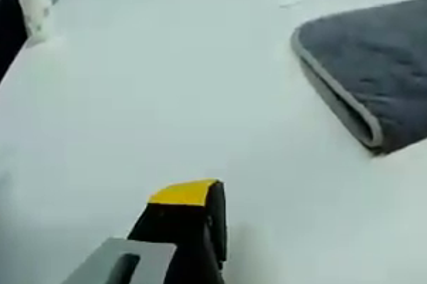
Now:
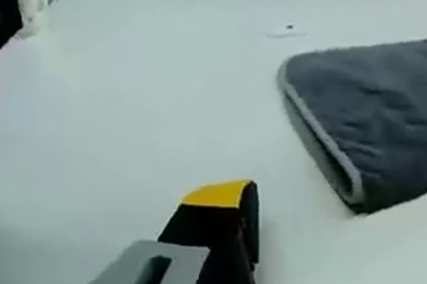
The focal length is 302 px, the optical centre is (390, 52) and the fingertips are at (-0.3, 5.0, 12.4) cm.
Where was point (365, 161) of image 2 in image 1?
[382, 110]
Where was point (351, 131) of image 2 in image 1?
[366, 86]
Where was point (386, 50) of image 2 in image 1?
[388, 10]
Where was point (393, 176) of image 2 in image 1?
[406, 122]
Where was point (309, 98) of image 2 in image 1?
[325, 60]
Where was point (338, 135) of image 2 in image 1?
[355, 90]
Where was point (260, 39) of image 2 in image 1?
[268, 9]
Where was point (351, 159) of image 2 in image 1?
[369, 109]
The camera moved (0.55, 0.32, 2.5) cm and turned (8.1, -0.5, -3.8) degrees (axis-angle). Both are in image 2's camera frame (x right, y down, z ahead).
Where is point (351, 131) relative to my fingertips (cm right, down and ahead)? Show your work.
In image 1: (366, 86)
Lens distortion: too large to triangulate
Depth by eye ≈ 18.1 cm
Right of the camera ≈ -2.5 cm
Down from the camera ≈ 4.8 cm
Offset = (right, down, depth) − fingertips = (-2.5, 4.8, 18.1) − (-0.3, 5.0, 12.4) = (-2.2, -0.2, 5.7) cm
Would the fingertips close on that exact spot? no
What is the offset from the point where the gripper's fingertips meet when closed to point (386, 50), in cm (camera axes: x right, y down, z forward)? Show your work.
In image 1: (388, 10)
Lens distortion: small
With the camera's turn undone = (388, 10) rotated by (-8.1, 0.5, 3.8) degrees = (392, 53)
Parallax in x = 392 − 386 = 6 px, too small to triangulate
Depth by eye ≈ 31.8 cm
Right of the camera = (x − centre x) × depth ÷ focal length = (386 − 390) × 31.8 ÷ 302 = -0.4 cm
Down from the camera = (y − centre y) × depth ÷ focal length = (50 − 52) × 31.8 ÷ 302 = -0.2 cm
Offset = (right, down, depth) − fingertips = (-0.4, -0.2, 31.8) − (-0.3, 5.0, 12.4) = (-0.1, -5.2, 19.4) cm
Would the fingertips close on that exact spot? no
